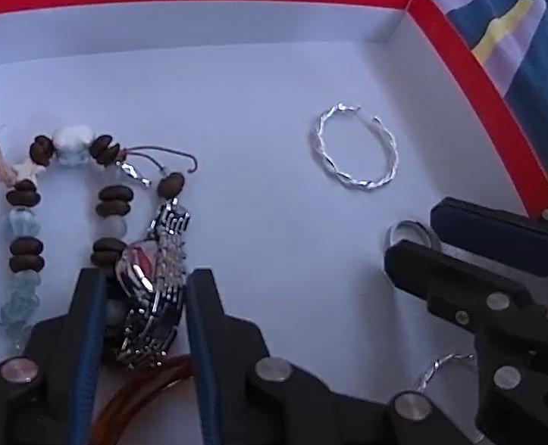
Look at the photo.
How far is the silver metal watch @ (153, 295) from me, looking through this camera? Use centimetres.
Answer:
12.4
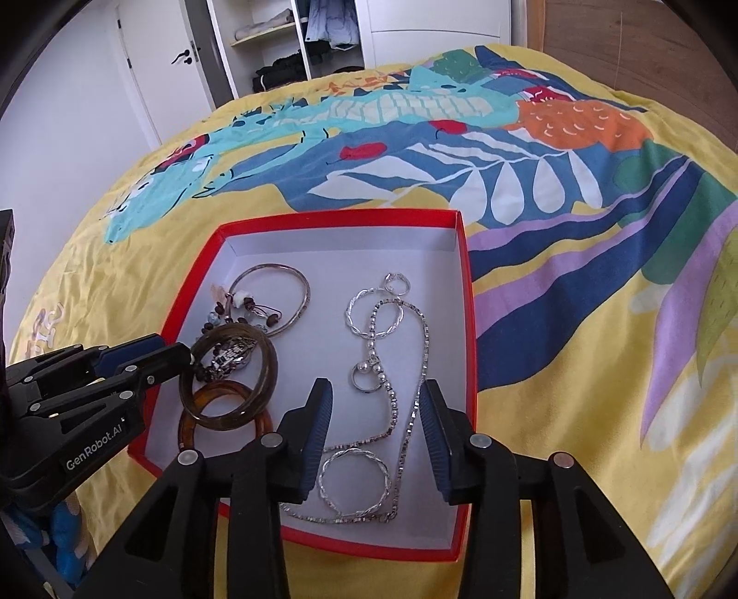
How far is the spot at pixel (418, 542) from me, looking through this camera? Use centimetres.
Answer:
11.0
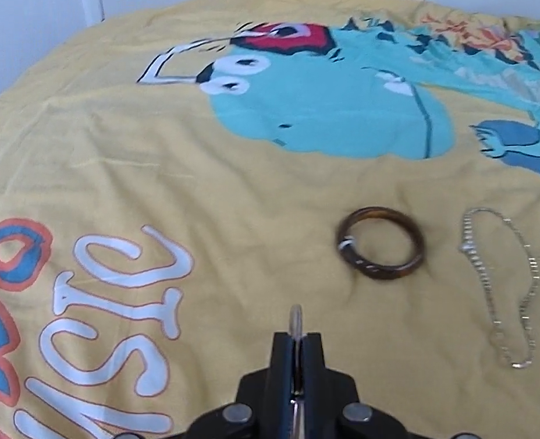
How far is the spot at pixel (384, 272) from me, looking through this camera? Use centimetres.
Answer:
26.5
